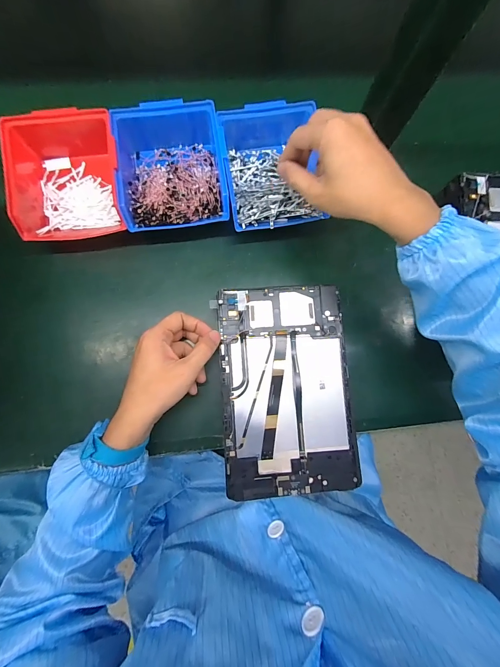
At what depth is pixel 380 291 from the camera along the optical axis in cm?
40.5

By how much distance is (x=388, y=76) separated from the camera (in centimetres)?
31.2

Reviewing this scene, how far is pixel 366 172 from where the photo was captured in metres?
0.254

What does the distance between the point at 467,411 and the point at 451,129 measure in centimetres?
65.0

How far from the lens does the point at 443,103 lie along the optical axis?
652 mm

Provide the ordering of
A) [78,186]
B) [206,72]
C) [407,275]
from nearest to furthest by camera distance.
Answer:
1. [407,275]
2. [78,186]
3. [206,72]

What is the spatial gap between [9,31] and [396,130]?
2.949 feet

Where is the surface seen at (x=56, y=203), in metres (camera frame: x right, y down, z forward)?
(-0.245, -0.165, 0.381)

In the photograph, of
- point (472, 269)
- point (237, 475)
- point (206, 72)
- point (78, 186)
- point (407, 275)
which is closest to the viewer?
point (472, 269)

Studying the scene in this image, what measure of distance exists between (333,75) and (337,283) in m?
0.836

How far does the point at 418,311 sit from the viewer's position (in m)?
0.300

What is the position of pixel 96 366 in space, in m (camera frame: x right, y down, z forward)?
(-0.190, 0.040, 0.371)

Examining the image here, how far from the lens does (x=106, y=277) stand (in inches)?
15.11

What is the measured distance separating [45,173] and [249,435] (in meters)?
0.420

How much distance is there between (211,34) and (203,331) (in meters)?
1.023

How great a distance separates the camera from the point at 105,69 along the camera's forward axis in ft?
2.841

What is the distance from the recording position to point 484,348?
0.821 ft

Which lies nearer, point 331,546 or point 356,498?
point 331,546

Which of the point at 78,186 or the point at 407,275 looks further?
the point at 78,186

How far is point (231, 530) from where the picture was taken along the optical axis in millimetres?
363

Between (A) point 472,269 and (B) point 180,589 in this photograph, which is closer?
(A) point 472,269

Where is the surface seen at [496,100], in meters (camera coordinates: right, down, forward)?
(0.480, -0.453, 0.585)

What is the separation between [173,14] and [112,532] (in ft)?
4.023
